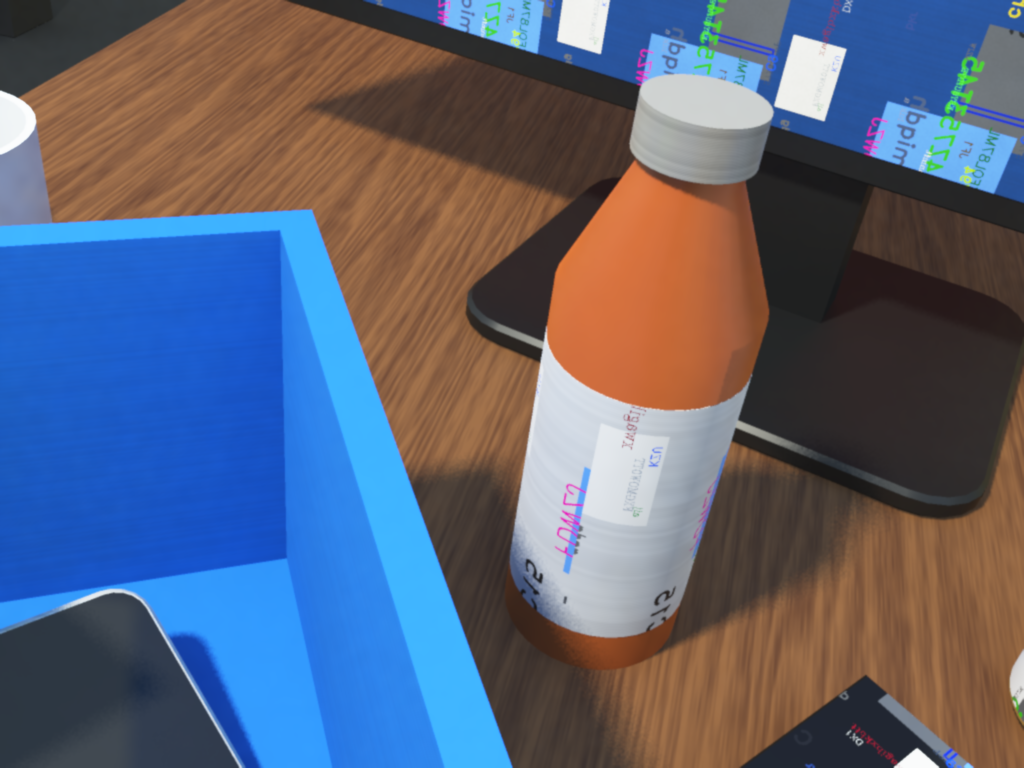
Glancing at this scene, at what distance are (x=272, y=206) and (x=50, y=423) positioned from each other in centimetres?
25.6

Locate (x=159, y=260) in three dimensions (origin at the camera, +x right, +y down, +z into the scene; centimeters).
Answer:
(-8.5, -3.0, 25.9)

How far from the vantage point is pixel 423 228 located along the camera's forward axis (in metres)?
0.514

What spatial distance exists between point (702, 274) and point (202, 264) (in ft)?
0.397

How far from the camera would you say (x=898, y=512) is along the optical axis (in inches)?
15.32

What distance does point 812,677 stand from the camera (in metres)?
0.324

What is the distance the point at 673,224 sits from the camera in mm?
241

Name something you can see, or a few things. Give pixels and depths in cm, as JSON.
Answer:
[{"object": "bottle", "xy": [642, 381], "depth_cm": 25.3}]

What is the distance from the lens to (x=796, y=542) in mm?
370

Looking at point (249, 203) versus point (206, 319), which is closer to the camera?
point (206, 319)

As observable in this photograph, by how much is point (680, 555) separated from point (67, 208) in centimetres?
34.3

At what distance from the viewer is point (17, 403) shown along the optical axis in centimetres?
27.0

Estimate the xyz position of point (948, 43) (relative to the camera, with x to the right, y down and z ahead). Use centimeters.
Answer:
(15.4, -12.0, 37.8)

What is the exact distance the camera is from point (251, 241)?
0.263m

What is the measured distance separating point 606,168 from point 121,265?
1.230 ft

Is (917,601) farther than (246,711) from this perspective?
Yes

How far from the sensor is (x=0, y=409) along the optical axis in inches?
10.63

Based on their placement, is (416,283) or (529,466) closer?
(529,466)
